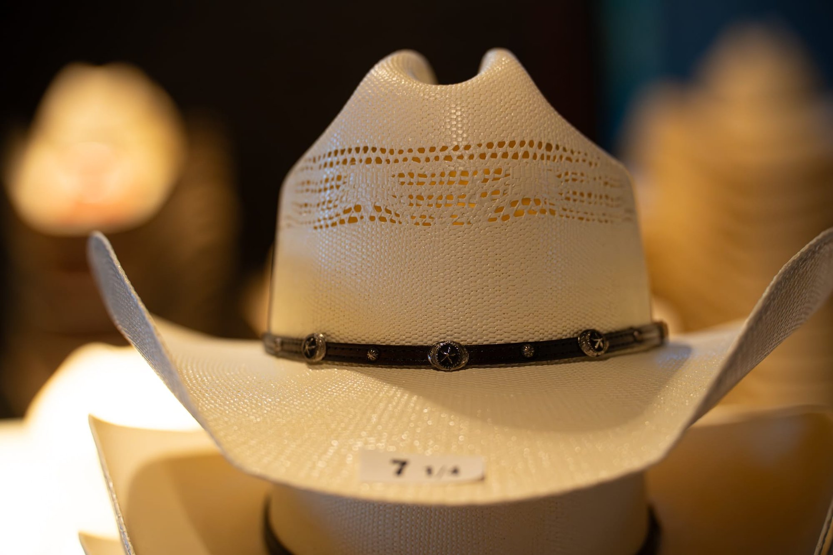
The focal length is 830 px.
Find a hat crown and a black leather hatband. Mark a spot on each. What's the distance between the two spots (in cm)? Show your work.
Hat crown: at (455, 217), depth ≈ 36.2 cm
Black leather hatband: at (466, 352), depth ≈ 36.0 cm
Gap in the image plane ≈ 5.9 cm
Depth gap = 36.2 - 36.0 = 0.2 cm
Distance = √(gap in the image plane² + depth gap²) = √(5.9² + 0.2²) = 5.9 cm
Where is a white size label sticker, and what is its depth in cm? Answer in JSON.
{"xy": [419, 467], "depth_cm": 30.5}
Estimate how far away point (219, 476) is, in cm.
47.2
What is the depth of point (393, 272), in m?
0.368
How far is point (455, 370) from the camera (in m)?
0.361
